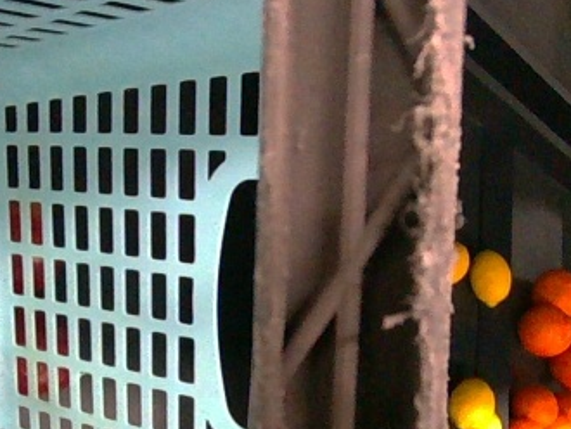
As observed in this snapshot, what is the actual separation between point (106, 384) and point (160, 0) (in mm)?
191

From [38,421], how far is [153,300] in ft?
0.339

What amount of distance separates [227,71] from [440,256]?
8.64 inches

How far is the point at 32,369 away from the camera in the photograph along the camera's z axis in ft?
1.161

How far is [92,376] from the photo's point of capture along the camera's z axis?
1.124 ft

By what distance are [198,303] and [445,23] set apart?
0.244m

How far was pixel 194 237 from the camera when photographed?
0.308 meters

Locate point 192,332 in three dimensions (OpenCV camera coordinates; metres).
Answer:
(-0.043, 0.054, 0.312)

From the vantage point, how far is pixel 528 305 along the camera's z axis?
1162mm

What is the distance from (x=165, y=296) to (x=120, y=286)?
26mm

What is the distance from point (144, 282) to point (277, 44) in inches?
10.33

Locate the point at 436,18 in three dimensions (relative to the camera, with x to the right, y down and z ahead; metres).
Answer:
(0.016, -0.021, 0.077)

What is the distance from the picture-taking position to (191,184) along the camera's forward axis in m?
0.308

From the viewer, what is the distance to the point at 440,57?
7.7 cm

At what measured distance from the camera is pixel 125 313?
0.331m

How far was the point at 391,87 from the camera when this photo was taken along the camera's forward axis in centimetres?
7.9

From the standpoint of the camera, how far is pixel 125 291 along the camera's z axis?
1.085ft

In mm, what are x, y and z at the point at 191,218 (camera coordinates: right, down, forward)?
(-42, 2, 307)
